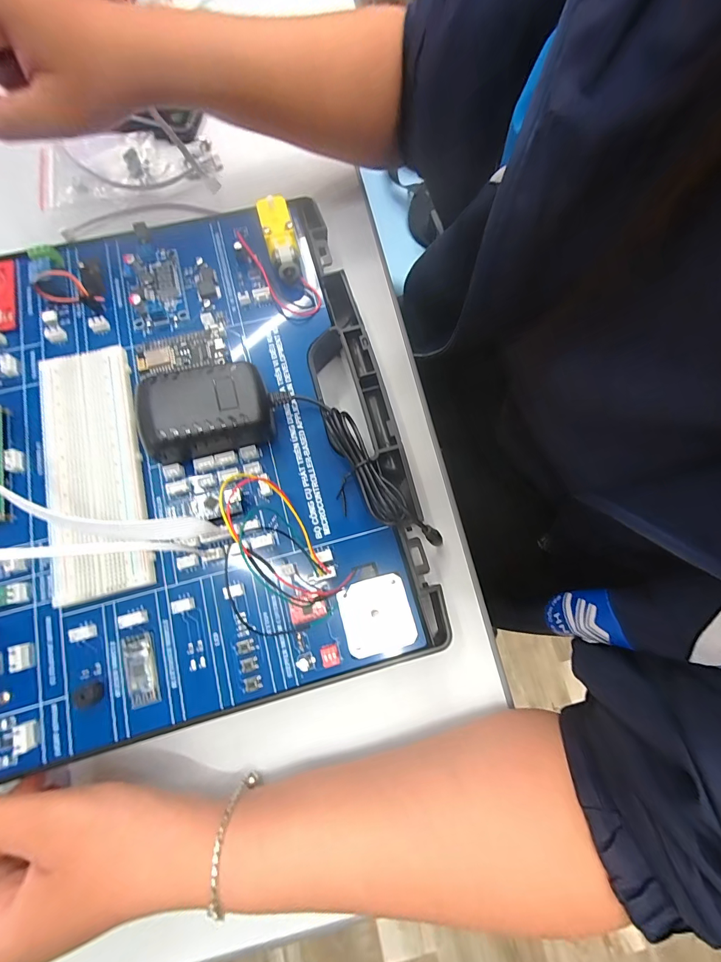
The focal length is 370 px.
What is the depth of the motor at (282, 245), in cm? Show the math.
Edge pixels: (269, 196), (293, 284)
Actual size ≈ 6.8 cm
Apparent size = √((293 - 269)² + (284 - 196)²) = 91 px
Depth = focal length · actual size / apparent size = 370 · 6.8 / 91 = 27.6 cm
